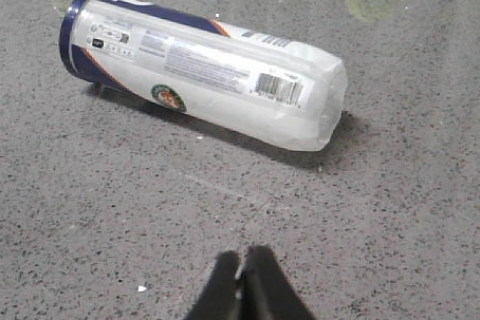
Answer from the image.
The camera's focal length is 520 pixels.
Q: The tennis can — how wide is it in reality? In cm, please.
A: About 7 centimeters
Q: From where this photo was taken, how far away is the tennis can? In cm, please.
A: About 36 centimeters
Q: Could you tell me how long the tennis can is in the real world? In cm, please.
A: About 22 centimeters
